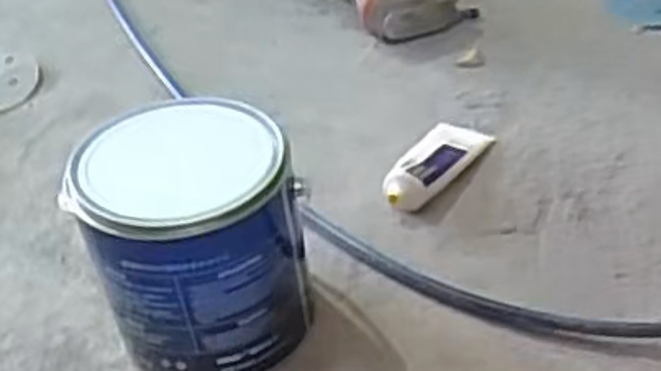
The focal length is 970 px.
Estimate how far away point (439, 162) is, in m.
0.878
